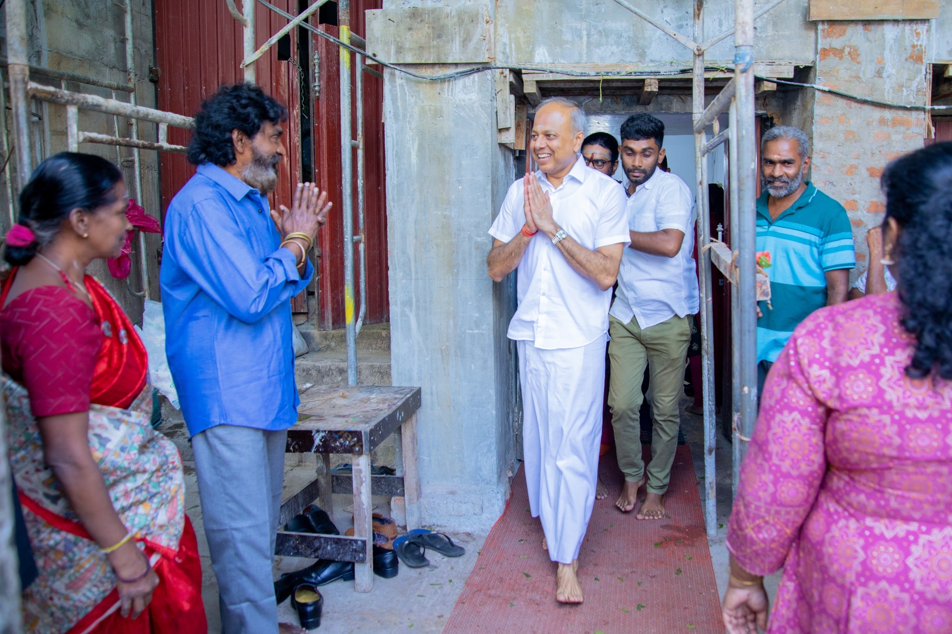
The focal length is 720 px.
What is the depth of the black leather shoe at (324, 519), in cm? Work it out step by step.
Edges: (310, 504), (331, 534)
Real size parallel to the image plane ≈ 17.8 cm
Apparent size = √((331 − 310)² + (534 − 504)²) = 37 px
Distance from the camera = focal length × real size / apparent size = 720 × 17.8 / 37 = 346.4 cm
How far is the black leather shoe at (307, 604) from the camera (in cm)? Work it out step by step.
Edges: (306, 584), (306, 629)
Real size parallel to the image plane ≈ 18.4 cm
Apparent size = 629 − 584 = 45 px
Distance from the camera = focal length × real size / apparent size = 720 × 18.4 / 45 = 294.4 cm
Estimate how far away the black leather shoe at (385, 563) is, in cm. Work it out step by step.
Edges: (385, 548), (385, 578)
Real size parallel to the image plane ≈ 13.7 cm
Apparent size = 578 − 548 = 30 px
Distance from the camera = focal length × real size / apparent size = 720 × 13.7 / 30 = 328.8 cm
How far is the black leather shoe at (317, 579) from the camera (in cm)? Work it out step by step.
Edges: (274, 589), (353, 563)
Real size parallel to the image plane ≈ 37.0 cm
Apparent size = √((353 − 274)² + (589 − 563)²) = 83 px
Distance from the camera = focal length × real size / apparent size = 720 × 37.0 / 83 = 321.0 cm
